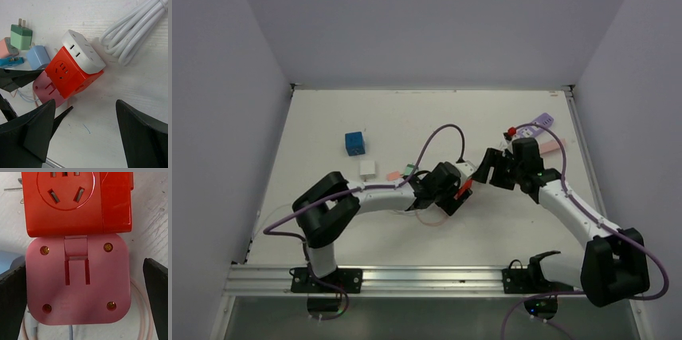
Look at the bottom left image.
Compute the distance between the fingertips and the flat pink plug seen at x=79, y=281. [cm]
Approximately 2.6 cm.

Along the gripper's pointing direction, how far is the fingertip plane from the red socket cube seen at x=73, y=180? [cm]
Approximately 1.0 cm.

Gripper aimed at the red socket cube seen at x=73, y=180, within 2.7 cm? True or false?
False.

